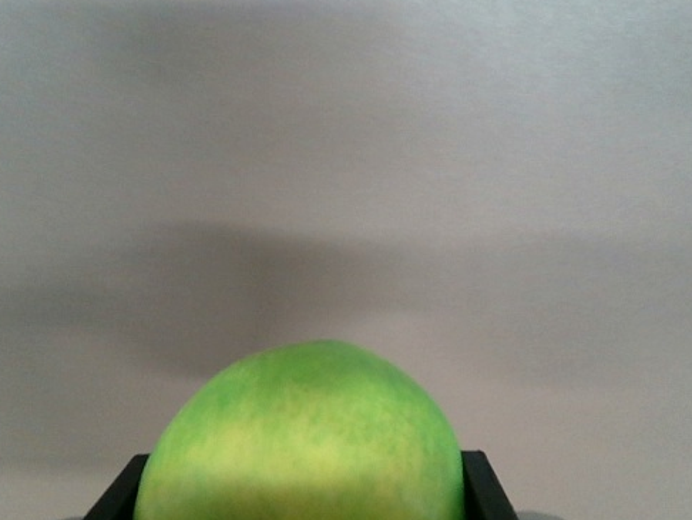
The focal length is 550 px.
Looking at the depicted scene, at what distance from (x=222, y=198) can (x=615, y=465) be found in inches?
10.09

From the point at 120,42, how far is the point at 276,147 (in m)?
0.07

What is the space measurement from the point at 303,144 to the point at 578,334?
0.528ft

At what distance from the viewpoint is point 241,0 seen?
21.1 centimetres

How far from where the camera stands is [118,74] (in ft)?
0.73

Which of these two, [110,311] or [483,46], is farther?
[110,311]

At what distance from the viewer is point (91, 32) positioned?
217mm

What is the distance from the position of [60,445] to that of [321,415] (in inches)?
10.14

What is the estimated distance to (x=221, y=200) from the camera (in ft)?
0.81

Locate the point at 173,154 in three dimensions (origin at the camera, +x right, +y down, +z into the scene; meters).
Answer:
(-0.074, -0.045, 0.237)

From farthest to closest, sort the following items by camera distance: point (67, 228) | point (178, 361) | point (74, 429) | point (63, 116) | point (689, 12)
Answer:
point (74, 429) → point (178, 361) → point (67, 228) → point (63, 116) → point (689, 12)

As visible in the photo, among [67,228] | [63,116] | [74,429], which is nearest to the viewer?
[63,116]

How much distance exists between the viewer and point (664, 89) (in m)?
0.22

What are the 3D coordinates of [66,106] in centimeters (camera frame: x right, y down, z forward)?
(-11.7, -6.4, 23.0)

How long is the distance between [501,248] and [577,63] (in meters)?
0.08

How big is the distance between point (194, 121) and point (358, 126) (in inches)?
2.70

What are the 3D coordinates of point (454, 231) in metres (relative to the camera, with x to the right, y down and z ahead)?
(0.049, -0.013, 0.249)

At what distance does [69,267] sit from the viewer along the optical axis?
0.26 metres

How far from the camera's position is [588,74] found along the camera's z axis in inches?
8.64

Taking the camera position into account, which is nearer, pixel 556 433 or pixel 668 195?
pixel 668 195

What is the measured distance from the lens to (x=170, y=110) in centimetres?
22.9

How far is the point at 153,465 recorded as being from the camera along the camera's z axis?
0.12 m

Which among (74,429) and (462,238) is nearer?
(462,238)
